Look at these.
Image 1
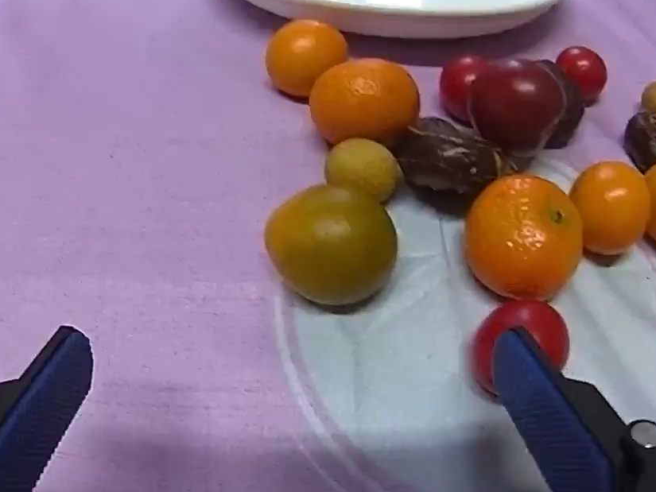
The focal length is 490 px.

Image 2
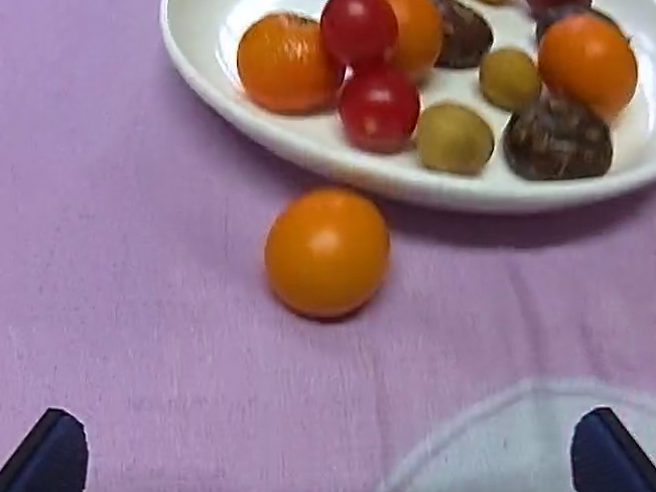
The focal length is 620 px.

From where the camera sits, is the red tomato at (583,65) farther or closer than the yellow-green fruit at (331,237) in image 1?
Farther
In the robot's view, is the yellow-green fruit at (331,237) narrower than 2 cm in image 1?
No
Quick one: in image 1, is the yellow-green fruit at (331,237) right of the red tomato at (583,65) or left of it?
Left
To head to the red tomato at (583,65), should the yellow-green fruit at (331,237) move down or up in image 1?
Up
